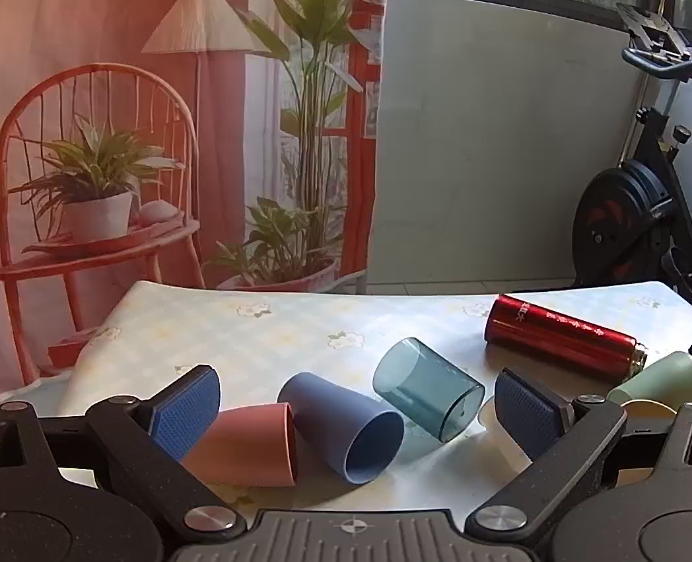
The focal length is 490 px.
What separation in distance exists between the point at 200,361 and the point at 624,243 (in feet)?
4.19

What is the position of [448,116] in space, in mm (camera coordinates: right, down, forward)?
(328, -524, 1500)

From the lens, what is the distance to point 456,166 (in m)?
1.58

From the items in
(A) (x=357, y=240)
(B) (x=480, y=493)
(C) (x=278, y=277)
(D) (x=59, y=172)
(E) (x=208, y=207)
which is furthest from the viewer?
(A) (x=357, y=240)

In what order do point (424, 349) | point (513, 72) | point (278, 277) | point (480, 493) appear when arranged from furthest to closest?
point (513, 72) → point (278, 277) → point (424, 349) → point (480, 493)

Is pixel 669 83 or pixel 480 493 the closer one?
pixel 480 493

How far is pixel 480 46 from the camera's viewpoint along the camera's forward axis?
1403mm

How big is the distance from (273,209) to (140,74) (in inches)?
17.67

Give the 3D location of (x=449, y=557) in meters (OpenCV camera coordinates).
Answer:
(0.013, 0.035, 0.054)

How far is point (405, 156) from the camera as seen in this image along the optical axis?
1.55 meters

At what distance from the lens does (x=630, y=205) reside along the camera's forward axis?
4.290ft

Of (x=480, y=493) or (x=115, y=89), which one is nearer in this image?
(x=480, y=493)

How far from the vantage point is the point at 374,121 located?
1.22m

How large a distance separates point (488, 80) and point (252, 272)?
3.184 ft

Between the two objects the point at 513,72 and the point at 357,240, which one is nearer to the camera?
the point at 357,240

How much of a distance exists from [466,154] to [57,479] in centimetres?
162.6

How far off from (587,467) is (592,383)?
52.8 cm

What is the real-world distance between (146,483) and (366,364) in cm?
49.9

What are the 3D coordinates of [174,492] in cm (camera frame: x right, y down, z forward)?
(-2.6, 3.2, 6.8)

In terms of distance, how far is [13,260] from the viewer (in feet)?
2.52

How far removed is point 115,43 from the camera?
29.04 inches

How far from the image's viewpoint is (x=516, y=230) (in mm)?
1709

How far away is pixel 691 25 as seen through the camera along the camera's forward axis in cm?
132.8
